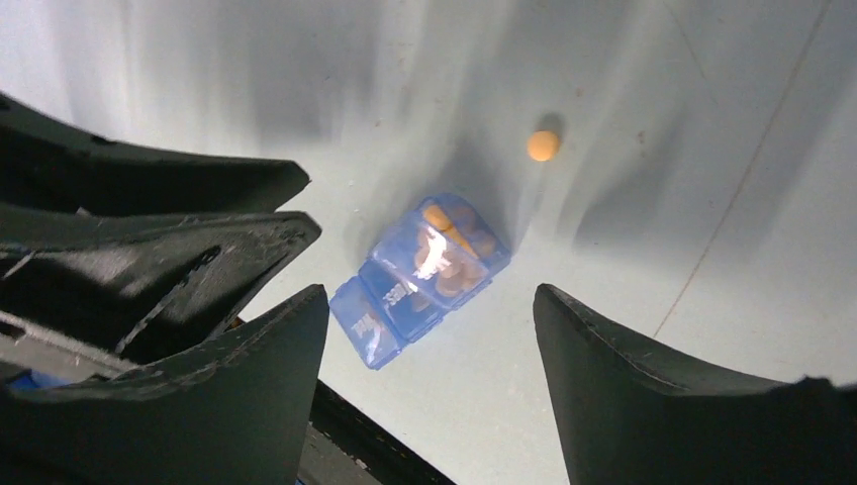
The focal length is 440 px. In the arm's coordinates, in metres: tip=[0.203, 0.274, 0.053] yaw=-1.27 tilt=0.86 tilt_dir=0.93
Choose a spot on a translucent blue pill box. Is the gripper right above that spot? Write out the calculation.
Translucent blue pill box: pixel (436, 260)
Going straight down, the gripper lands at: (450, 284)
Offset right in the picture ≈ -0.007 m
Offset up in the picture ≈ 0.008 m
Picture right, in the arm's axes = (cos(yaw), sin(yaw)) = (cos(-1.27), sin(-1.27)) = (0.296, -0.955)
Picture up, in the arm's axes = (-sin(yaw), cos(yaw)) = (0.955, 0.296)
Move = offset right * picture right + offset up * picture up = -0.007 * (0.296, -0.955) + 0.008 * (0.955, 0.296) = (0.006, 0.009) m
New position = tip + move = (0.203, 0.274) + (0.006, 0.009) = (0.209, 0.283) m
Length of the move = sqrt(0.006^2 + 0.009^2) = 0.011 m
Lined up (within 0.02 m)? 0.011 < 0.02, so yes
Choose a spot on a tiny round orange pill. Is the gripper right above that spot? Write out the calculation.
Tiny round orange pill: pixel (543, 146)
Going straight down, the gripper lands at: (450, 284)
Offset right in the picture ≈ 0.025 m
Offset up in the picture ≈ 0.050 m
Picture right, in the arm's axes = (cos(yaw), sin(yaw)) = (cos(-1.27), sin(-1.27)) = (0.296, -0.955)
Picture up, in the arm's axes = (-sin(yaw), cos(yaw)) = (0.955, 0.296)
Move = offset right * picture right + offset up * picture up = 0.025 * (0.296, -0.955) + 0.050 * (0.955, 0.296) = (0.055, -0.009) m
New position = tip + move = (0.203, 0.274) + (0.055, -0.009) = (0.258, 0.265) m
Length of the move = sqrt(0.055^2 + (-0.009)^2) = 0.056 m
Lined up (within 0.02 m)? 0.056 >= 0.02, so no
